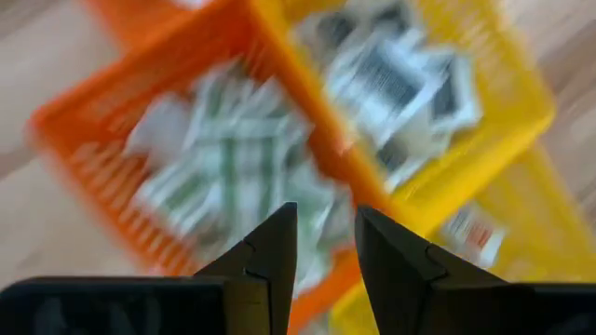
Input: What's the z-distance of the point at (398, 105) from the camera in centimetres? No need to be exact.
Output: about 17 centimeters
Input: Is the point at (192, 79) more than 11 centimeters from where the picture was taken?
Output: yes
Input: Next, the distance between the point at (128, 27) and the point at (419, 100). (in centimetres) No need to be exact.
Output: about 18 centimeters
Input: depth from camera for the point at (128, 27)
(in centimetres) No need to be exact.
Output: about 18 centimeters
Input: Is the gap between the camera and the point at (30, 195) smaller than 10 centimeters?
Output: no
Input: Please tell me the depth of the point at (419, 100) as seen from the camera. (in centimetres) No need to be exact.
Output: about 17 centimeters
